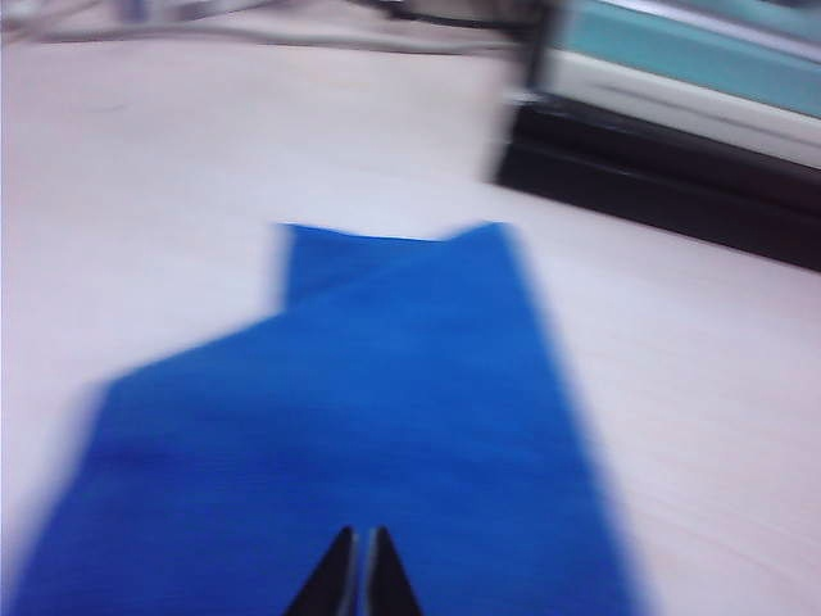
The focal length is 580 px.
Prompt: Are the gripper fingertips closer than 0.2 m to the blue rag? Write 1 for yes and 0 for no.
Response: 1

